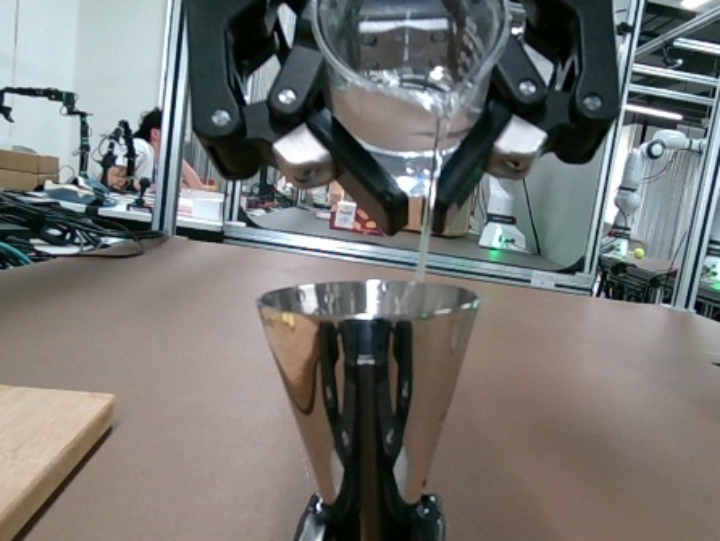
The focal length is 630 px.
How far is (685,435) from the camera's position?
49.5 cm

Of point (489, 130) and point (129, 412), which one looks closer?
point (489, 130)

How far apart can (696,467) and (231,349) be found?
1.306 ft

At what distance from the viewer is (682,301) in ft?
4.516

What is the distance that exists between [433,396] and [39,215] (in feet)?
3.676

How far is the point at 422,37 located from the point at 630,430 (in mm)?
405

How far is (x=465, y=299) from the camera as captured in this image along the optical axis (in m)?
0.138

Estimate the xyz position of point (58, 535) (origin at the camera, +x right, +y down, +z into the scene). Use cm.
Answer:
(-12.5, 11.0, 26.5)

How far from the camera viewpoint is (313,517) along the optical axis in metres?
0.145

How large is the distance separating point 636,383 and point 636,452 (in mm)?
233

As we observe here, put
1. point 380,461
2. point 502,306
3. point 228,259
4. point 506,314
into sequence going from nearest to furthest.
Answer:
point 380,461, point 506,314, point 502,306, point 228,259

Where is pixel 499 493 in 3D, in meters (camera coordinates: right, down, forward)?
(0.080, 0.128, 0.349)

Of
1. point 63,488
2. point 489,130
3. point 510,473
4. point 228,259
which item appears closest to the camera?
point 489,130

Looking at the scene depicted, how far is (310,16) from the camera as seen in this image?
21.1 centimetres

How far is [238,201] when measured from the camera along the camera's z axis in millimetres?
2109

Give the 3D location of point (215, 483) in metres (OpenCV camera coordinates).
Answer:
(-0.074, 0.110, 0.325)

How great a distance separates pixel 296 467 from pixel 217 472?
0.044m

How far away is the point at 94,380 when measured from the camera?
45.2cm

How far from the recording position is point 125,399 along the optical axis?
42.5cm

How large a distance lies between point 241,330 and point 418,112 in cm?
49.3

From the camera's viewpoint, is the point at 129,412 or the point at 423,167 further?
the point at 129,412

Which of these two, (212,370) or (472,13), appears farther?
(212,370)

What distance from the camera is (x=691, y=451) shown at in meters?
0.457
